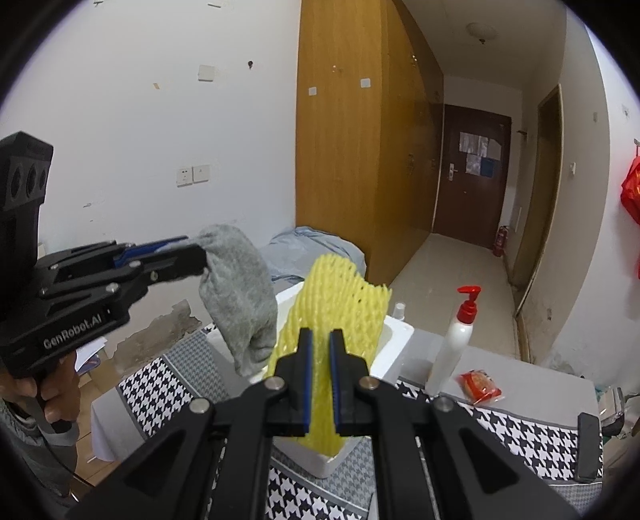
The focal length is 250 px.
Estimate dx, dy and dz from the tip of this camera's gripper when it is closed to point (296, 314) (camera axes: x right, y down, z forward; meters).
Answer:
(-0.015, -0.013, 0.009)

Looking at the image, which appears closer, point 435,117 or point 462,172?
point 435,117

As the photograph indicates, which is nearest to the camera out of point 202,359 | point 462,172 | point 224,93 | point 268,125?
point 202,359

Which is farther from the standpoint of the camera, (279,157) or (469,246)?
(469,246)

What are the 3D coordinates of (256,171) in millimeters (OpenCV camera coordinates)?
(-369, -582, 1291)

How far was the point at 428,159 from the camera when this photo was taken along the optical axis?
91.90 inches

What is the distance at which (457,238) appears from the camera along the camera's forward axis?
3.346 metres

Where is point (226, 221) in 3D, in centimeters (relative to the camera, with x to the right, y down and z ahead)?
(-50.6, -27.7, 123.7)

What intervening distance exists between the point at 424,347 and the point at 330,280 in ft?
1.325

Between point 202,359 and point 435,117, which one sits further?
point 435,117

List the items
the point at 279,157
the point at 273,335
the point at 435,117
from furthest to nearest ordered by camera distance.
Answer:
1. the point at 435,117
2. the point at 279,157
3. the point at 273,335

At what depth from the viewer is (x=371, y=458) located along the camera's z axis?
0.858ft

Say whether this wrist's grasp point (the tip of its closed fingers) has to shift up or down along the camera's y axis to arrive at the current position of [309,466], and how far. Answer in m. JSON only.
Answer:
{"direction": "down", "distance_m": 0.196}

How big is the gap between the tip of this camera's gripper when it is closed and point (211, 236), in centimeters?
10.4

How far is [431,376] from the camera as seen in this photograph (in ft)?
1.129

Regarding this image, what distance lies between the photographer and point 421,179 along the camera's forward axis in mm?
2229

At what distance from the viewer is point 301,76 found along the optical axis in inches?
48.32

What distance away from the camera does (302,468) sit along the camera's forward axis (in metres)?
0.250

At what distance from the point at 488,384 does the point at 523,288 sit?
2.572 meters

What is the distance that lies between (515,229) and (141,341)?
12.312ft

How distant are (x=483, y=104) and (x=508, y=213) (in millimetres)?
1655

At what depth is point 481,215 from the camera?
300.5cm

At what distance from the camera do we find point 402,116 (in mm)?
1363

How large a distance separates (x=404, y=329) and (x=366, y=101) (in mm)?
1325

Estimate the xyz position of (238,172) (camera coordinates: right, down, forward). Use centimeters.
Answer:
(-44.4, -53.9, 119.4)

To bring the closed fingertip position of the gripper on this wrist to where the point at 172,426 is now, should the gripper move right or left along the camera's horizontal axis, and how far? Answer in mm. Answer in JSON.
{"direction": "left", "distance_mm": 45}

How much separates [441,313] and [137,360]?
209.4 cm
